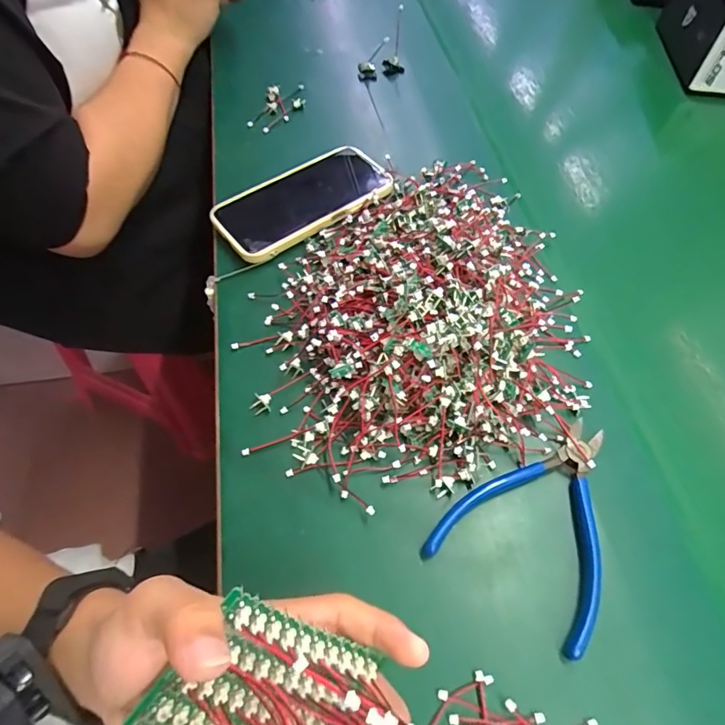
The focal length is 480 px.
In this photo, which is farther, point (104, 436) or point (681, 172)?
point (104, 436)

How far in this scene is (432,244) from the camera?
0.379 meters

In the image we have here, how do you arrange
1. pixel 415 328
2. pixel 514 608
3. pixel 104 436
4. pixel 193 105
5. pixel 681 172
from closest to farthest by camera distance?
pixel 514 608 < pixel 415 328 < pixel 193 105 < pixel 681 172 < pixel 104 436

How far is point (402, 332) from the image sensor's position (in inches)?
13.23

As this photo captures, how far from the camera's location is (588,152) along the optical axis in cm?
115.9

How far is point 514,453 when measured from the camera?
1.120 feet

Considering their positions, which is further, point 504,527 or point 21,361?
point 21,361

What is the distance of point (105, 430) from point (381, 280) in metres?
0.884

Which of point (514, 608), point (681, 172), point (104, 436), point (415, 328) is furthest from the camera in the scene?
point (104, 436)

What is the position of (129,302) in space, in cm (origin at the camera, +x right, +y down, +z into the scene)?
(-30.5, -7.9, 62.5)

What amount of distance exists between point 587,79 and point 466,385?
1.084 m

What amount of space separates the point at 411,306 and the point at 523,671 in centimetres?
23.2

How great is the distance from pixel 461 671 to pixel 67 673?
20.3cm

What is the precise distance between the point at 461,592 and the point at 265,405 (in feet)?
0.595

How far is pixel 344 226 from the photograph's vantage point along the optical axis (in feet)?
1.414

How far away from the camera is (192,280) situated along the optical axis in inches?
24.33

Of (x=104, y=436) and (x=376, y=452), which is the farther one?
(x=104, y=436)

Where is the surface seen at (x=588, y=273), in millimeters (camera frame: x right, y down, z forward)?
(385, -152, 814)

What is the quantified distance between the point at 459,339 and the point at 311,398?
0.380ft

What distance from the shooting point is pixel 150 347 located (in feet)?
2.267

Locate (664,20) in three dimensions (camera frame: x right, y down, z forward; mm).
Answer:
(436, -495, 689)

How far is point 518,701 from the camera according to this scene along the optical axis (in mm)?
259

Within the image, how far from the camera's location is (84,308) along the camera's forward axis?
0.622 meters
